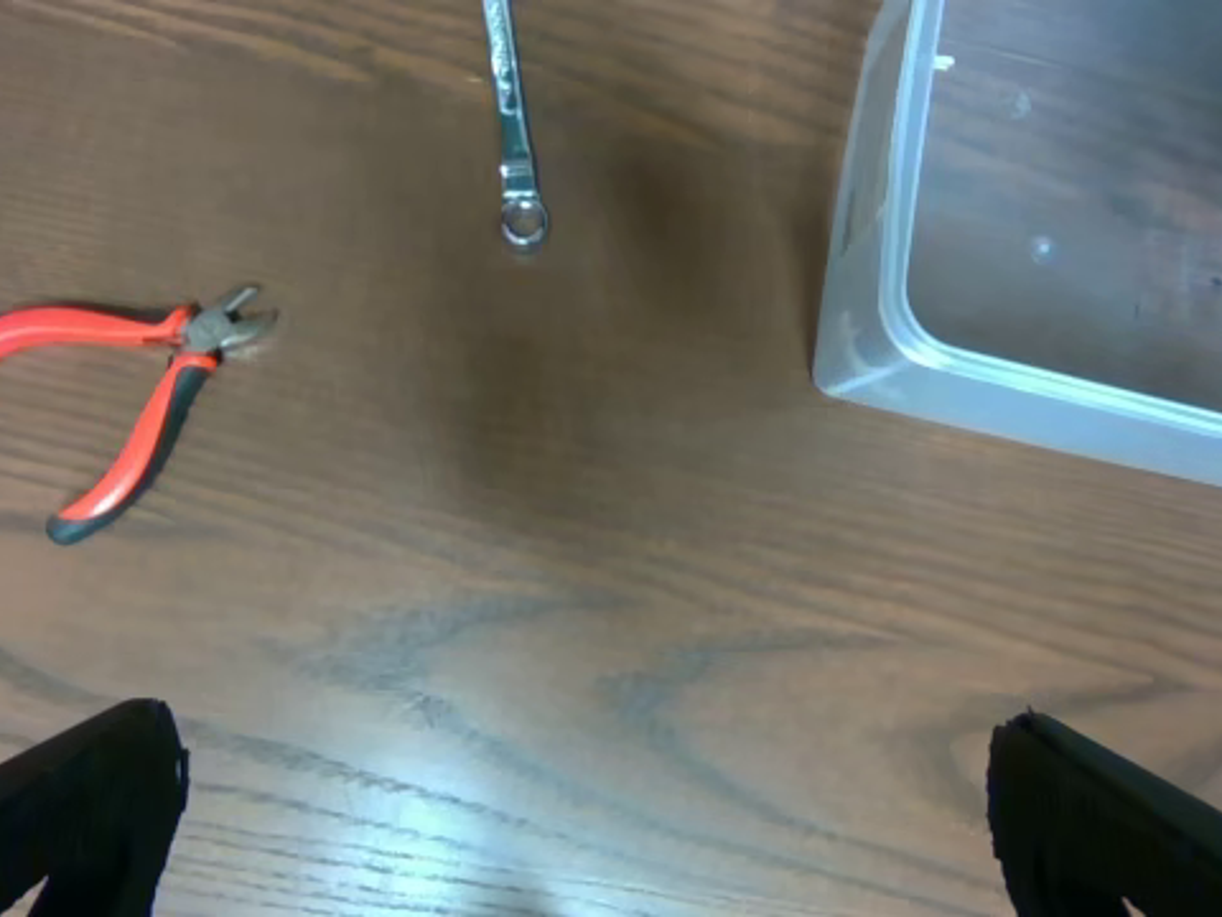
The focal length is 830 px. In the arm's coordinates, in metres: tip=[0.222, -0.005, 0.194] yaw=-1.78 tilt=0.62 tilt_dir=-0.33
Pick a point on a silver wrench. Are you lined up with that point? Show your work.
Silver wrench: at (518, 166)
Where the gripper would land if it went straight down: (537, 643)
Error right in the picture ≈ -0.011 m
Error up in the picture ≈ 0.178 m
Picture right, in the arm's axes = (cos(yaw), sin(yaw)) = (cos(-1.78), sin(-1.78)) = (-0.208, -0.978)
Picture up, in the arm's axes = (-sin(yaw), cos(yaw)) = (0.978, -0.208)
Move = error right × picture right + error up × picture up = -0.011 × (-0.208, -0.978) + 0.178 × (0.978, -0.208) = (0.176, -0.026) m
Goal = tip + move = (0.222, -0.005) + (0.176, -0.026) = (0.398, -0.031) m
Distance to move = √(0.176² + (-0.026)²) = 0.178 m
Lined up (within 0.02 m)? 0.178 ≥ 0.02, so no
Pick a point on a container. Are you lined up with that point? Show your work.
Container: at (1083, 306)
Where the gripper would land if it went straight down: (537, 643)
Error right in the picture ≈ 0.214 m
Error up in the picture ≈ 0.131 m
Picture right, in the arm's axes = (cos(yaw), sin(yaw)) = (cos(-1.78), sin(-1.78)) = (-0.208, -0.978)
Picture up, in the arm's axes = (-sin(yaw), cos(yaw)) = (0.978, -0.208)
Move = error right × picture right + error up × picture up = 0.214 × (-0.208, -0.978) + 0.131 × (0.978, -0.208) = (0.084, -0.237) m
Goal = tip + move = (0.222, -0.005) + (0.084, -0.237) = (0.306, -0.242) m
Distance to move = √(0.084² + (-0.237)²) = 0.251 m
Lined up (within 0.02 m)? 0.251 ≥ 0.02, so no
